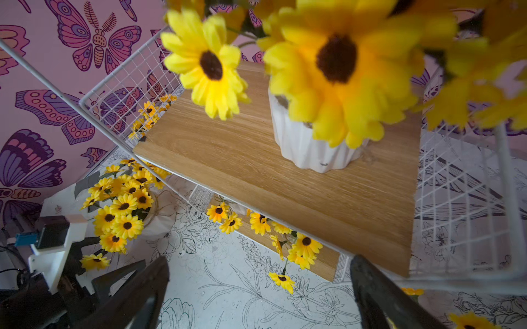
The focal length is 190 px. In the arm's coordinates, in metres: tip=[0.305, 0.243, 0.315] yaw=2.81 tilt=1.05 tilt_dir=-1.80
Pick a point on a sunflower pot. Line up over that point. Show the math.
Sunflower pot: at (311, 154)
Where the gripper would land: (286, 285)
Error right in the picture ~ 0.038 m
Error up in the picture ~ 0.079 m
Picture right, in the arm's axes = (cos(yaw), sin(yaw)) = (cos(2.81), sin(2.81)) = (-0.946, 0.326)
Picture up, in the arm's axes = (-sin(yaw), cos(yaw)) = (-0.326, -0.946)
Move = error right * picture right + error up * picture up = 0.038 * (-0.946, 0.326) + 0.079 * (-0.326, -0.946) = (-0.062, -0.062) m
Goal = tip + move = (0.305, 0.243) + (-0.062, -0.062) = (0.243, 0.181) m
Length of the move = sqrt((-0.062)**2 + (-0.062)**2) = 0.088 m
Lined up to begin with (within 0.02 m)? 0.088 >= 0.02, so no
